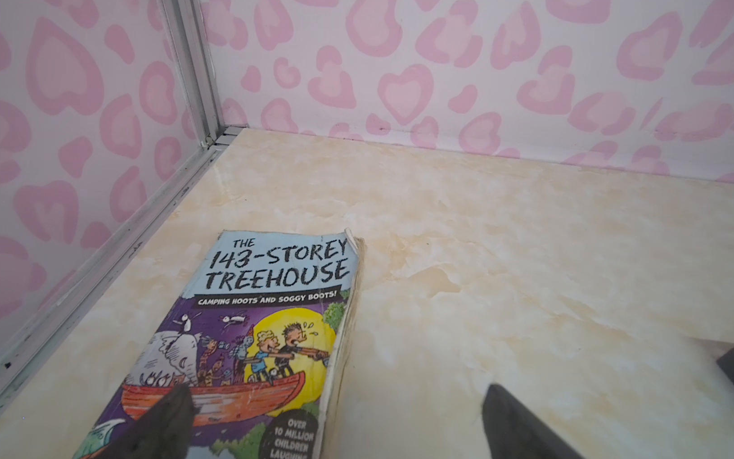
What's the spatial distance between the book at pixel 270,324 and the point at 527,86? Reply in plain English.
I get 41.2 cm.
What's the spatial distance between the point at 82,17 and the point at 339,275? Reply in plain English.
I get 33.2 cm.
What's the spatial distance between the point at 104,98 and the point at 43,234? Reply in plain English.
I get 14.0 cm.
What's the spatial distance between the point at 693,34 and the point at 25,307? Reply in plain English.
I get 71.5 cm.
